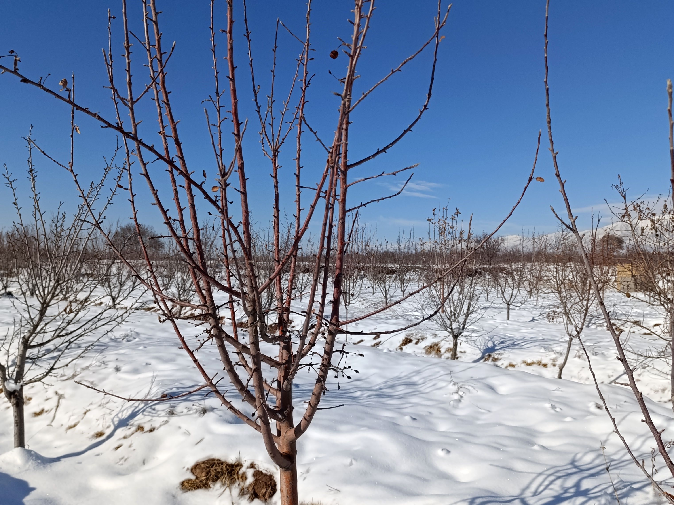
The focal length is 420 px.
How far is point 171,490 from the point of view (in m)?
3.30

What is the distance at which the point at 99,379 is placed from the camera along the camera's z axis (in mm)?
5541

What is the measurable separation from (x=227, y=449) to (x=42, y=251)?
3008 mm

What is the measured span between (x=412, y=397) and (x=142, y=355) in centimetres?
411

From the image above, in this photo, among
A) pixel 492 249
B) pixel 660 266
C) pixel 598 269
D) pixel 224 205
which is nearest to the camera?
pixel 224 205

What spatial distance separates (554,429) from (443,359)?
8.44ft

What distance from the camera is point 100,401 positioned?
493cm

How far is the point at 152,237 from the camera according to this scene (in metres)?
1.13

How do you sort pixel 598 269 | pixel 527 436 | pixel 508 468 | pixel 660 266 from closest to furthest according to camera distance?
pixel 508 468, pixel 527 436, pixel 660 266, pixel 598 269

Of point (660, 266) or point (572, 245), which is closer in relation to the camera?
point (660, 266)

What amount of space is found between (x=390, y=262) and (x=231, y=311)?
23496 mm

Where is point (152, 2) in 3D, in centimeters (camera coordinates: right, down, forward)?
(-54, -74, 122)

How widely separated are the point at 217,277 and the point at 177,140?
51.6 feet

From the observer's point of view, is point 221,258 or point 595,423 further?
point 595,423

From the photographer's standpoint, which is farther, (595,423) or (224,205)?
(595,423)

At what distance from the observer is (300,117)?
1520 millimetres

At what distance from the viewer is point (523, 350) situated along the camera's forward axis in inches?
318

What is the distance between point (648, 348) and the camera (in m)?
7.60

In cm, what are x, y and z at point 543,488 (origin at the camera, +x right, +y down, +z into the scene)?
(141, 162, 288)

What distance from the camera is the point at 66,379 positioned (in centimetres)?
548

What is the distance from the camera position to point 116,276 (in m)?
13.5

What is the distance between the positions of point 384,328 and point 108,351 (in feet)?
19.7

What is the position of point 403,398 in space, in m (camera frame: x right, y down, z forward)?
(0.78, 1.74, 4.99)
